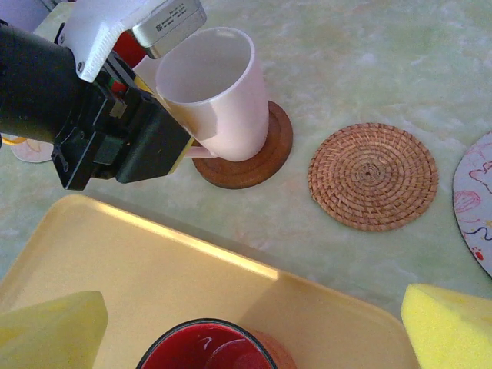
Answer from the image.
### If this picture were projected onto a screen, which side would the tray near (115, 261) be on for the audience in front: left or right?
1) right
2) left
2)

### Suppose a toy car drives from the tray near (115, 261) straight to the photo's left side. Does it have to cross the middle of the photo?
1) no
2) yes
1)

